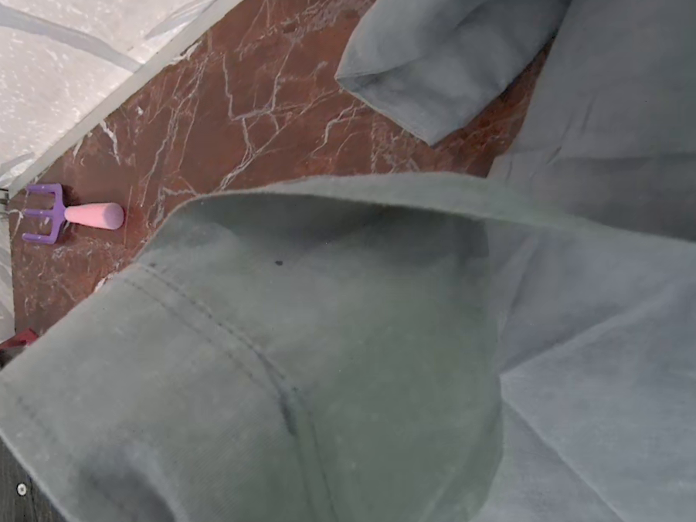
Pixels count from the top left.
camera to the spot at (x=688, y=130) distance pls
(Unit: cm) About 22.0 cm from the camera.
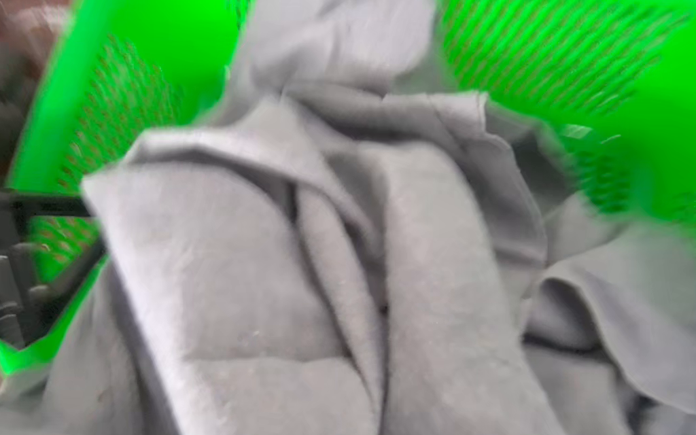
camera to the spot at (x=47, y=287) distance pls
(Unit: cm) About 19.8 cm from the camera.
